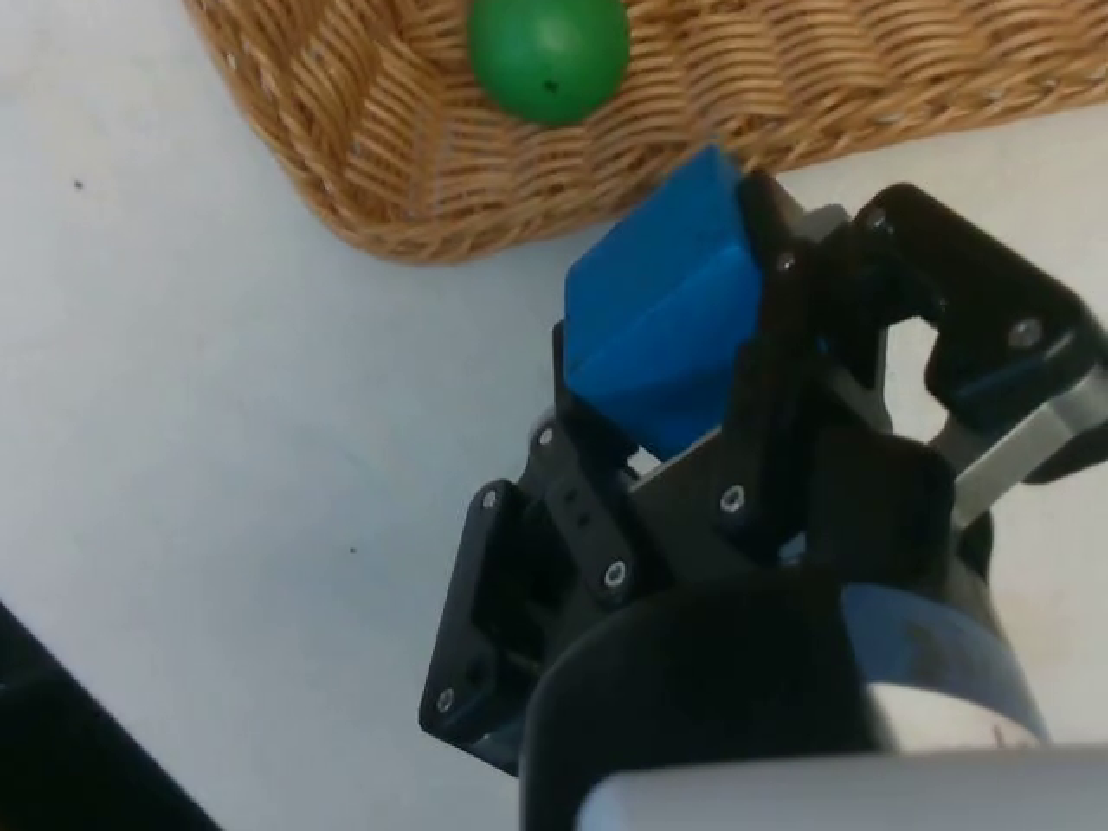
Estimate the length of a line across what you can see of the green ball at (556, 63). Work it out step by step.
Physical span ≈ 4.2 cm
Opposite edges: (471, 63), (627, 63)
Span in the image = 627 - 471 = 156 px
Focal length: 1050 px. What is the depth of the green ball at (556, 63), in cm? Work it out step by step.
Depth = focal length · physical span / span in the image = 1050 · 4.2 / 156 = 28.3 cm
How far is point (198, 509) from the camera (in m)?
0.457
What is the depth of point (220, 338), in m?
0.400
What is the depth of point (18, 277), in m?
0.389
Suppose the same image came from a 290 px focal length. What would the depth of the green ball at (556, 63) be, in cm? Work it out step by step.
Depth = focal length · physical span / span in the image = 290 · 4.2 / 156 = 7.8 cm
